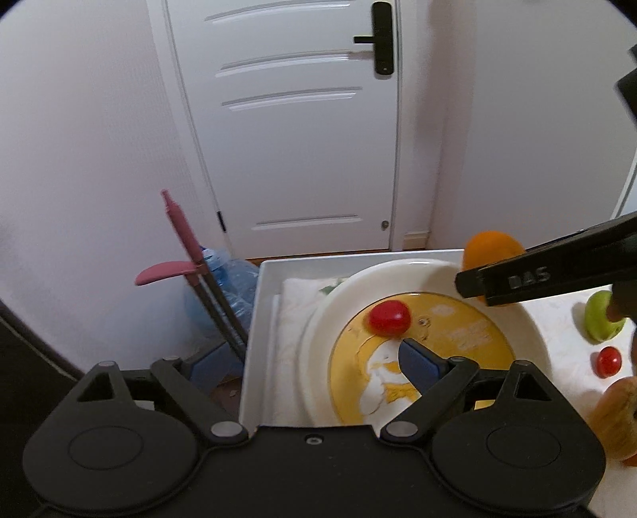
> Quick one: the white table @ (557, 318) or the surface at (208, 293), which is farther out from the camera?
The farther one is the surface at (208, 293).
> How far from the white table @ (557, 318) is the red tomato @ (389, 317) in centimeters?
My estimate is 20.2 cm.
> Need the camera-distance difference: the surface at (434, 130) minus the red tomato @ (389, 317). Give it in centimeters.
Roughly 73.7 cm.
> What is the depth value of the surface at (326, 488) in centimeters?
It's roughly 4.4 cm from the lens.
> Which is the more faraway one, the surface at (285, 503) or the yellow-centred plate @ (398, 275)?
That's the yellow-centred plate @ (398, 275).
